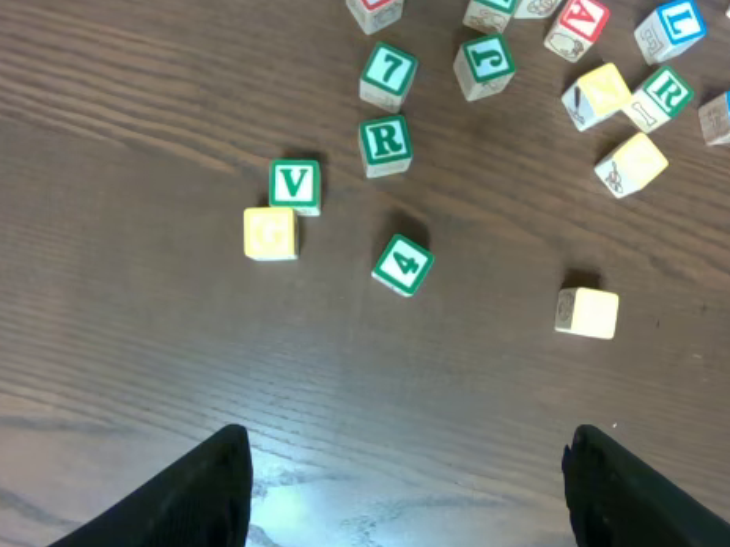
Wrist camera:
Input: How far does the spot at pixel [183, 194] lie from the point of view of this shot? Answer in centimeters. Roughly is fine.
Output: 36
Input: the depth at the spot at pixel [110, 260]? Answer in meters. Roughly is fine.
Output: 0.35
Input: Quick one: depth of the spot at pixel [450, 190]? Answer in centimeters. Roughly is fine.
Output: 36
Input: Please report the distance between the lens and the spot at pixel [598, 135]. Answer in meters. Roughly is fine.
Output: 0.37
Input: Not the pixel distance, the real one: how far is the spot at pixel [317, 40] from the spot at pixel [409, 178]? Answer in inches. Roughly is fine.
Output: 5
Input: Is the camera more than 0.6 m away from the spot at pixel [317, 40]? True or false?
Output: False
